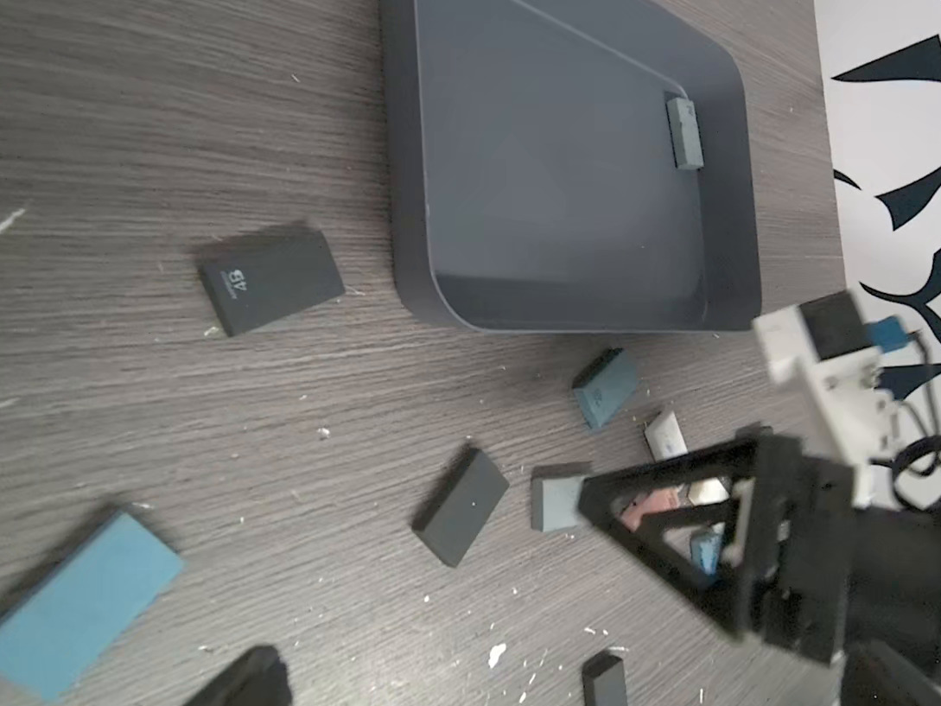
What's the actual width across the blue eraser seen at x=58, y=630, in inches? Roughly 1.0in.
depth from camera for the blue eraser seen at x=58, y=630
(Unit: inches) That's 6.5in.
